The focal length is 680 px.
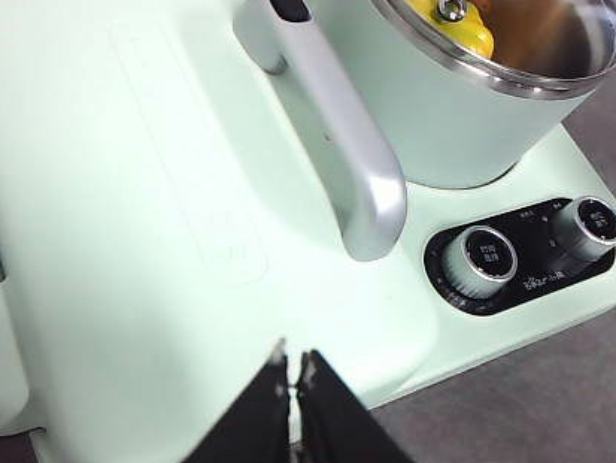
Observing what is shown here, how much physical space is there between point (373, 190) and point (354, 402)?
0.184 metres

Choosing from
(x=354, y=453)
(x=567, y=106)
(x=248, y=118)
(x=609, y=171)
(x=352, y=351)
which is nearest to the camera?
(x=354, y=453)

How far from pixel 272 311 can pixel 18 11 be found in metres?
0.181

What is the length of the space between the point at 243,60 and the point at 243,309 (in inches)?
5.30

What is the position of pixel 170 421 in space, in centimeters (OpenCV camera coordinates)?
(-4.8, 6.7, 24.0)

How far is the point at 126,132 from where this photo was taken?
0.293 m

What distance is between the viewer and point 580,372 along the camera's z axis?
0.423m

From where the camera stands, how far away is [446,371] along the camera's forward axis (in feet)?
1.059

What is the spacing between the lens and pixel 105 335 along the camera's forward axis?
247 millimetres

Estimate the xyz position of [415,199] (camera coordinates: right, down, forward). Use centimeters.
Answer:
(5.9, -1.8, 37.2)

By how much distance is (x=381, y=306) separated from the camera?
0.949 feet

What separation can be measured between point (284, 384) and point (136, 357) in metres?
0.153

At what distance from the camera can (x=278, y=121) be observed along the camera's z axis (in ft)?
1.060

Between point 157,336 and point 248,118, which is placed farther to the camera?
point 248,118

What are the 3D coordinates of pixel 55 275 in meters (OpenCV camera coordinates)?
(-0.094, 0.016, 0.252)

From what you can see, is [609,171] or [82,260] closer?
[82,260]

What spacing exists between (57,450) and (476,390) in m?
0.241

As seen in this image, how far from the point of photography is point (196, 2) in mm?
348

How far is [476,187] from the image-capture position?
39.3cm

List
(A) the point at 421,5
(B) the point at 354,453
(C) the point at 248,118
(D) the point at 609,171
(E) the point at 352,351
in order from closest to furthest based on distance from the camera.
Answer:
1. (B) the point at 354,453
2. (E) the point at 352,351
3. (C) the point at 248,118
4. (A) the point at 421,5
5. (D) the point at 609,171

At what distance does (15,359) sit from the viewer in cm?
24.1

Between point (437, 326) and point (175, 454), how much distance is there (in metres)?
0.126
